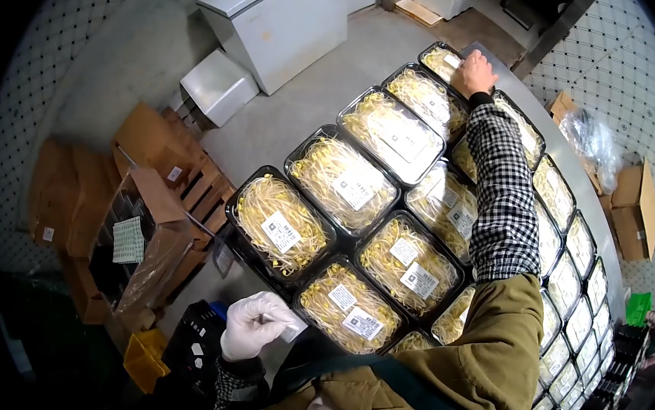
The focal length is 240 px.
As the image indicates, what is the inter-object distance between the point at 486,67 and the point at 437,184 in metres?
0.287

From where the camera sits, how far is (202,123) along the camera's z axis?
1640 millimetres

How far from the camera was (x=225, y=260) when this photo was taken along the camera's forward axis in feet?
4.171

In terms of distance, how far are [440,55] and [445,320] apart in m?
0.556

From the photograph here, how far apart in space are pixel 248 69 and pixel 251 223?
4.921 feet

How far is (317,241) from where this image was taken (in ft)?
1.259

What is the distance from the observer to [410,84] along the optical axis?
1.346 ft

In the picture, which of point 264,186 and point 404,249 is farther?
point 264,186

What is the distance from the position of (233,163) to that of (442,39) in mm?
2158

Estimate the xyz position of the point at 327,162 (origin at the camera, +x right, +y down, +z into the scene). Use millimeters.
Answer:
(0, -70, 389)

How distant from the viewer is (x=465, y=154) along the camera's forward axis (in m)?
0.389

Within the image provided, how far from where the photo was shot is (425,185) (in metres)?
0.391

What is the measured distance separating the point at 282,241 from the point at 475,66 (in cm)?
48.8

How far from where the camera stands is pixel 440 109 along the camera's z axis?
0.393 meters

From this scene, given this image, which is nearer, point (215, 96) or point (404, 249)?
point (404, 249)

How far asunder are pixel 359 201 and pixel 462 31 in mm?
2493

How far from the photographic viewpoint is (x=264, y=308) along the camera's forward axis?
0.240m

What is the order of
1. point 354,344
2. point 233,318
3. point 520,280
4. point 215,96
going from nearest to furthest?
point 520,280, point 233,318, point 354,344, point 215,96

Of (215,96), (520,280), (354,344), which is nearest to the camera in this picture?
(520,280)

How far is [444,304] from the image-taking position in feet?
1.142

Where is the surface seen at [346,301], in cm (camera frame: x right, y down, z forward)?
(3.0, 15.7, 36.1)

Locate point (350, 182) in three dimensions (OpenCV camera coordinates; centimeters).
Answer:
(3.8, -3.6, 38.0)

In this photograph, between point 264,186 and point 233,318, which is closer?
point 233,318
